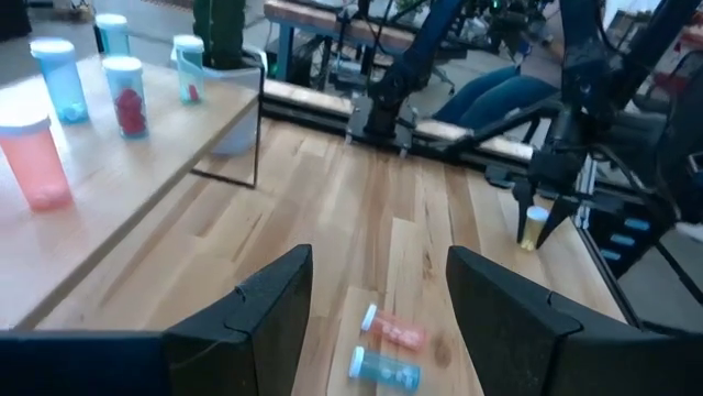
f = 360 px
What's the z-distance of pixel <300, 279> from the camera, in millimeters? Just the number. 85
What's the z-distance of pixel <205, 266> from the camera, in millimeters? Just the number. 389
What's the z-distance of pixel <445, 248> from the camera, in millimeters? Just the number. 492
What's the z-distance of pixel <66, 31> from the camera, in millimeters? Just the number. 2841
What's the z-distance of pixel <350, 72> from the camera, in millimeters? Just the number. 2790
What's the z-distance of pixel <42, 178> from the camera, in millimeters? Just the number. 213
